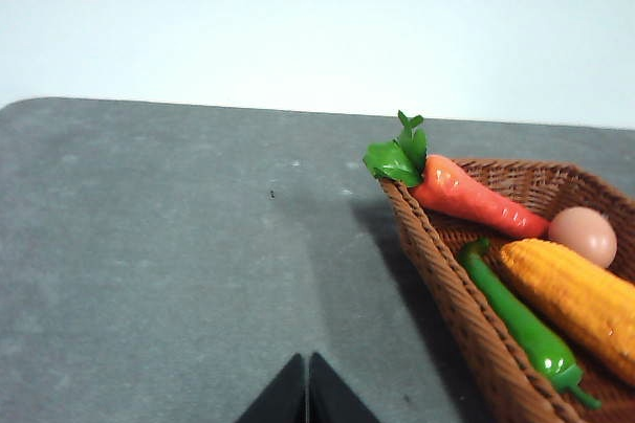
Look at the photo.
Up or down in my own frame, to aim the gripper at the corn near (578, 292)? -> The gripper should go down.
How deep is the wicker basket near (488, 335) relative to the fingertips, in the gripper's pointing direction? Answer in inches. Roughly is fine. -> About 4 in along the axis.
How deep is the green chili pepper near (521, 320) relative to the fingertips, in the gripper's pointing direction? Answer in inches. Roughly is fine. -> About 5 in along the axis.
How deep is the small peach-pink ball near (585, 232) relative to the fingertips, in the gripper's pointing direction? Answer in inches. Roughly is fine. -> About 9 in along the axis.
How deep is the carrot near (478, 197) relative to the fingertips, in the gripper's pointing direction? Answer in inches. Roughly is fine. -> About 10 in along the axis.
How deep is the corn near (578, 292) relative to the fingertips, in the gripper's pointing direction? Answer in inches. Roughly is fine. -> About 6 in along the axis.
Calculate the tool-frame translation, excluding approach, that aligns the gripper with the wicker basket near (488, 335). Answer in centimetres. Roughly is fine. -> Move 8 cm right and 5 cm down.
